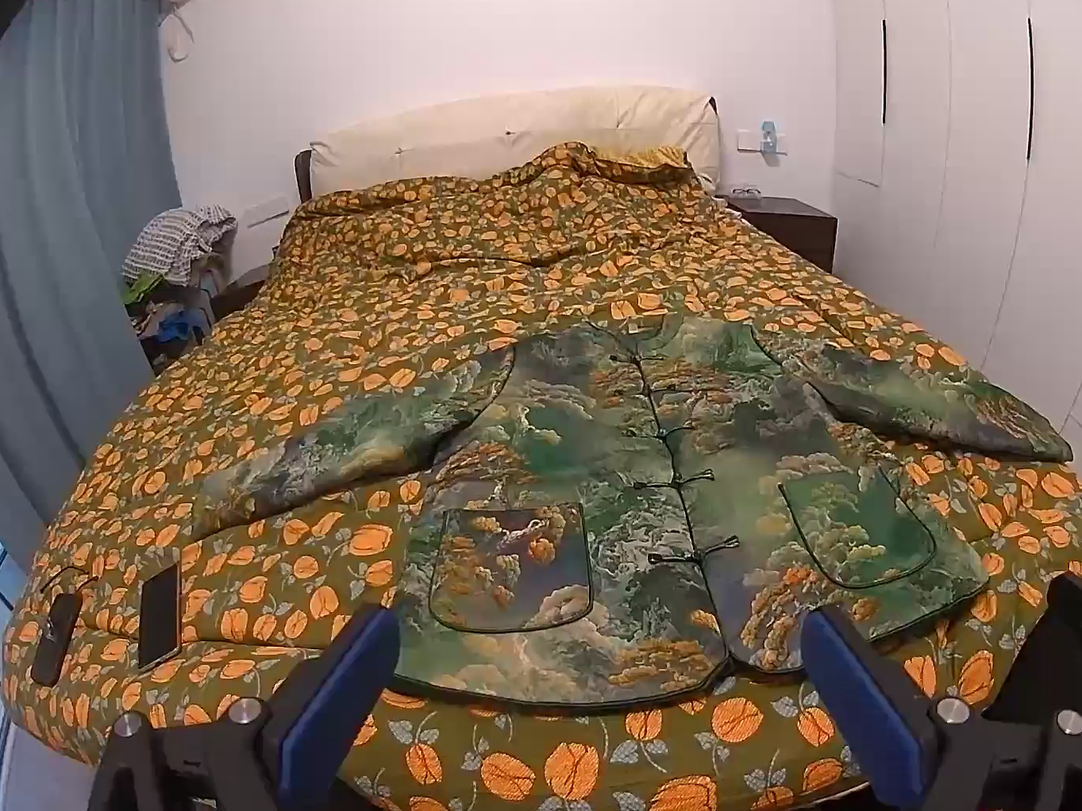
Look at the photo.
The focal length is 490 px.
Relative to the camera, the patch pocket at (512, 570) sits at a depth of 431 mm.
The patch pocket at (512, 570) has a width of 144 mm.
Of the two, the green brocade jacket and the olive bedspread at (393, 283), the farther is the olive bedspread.
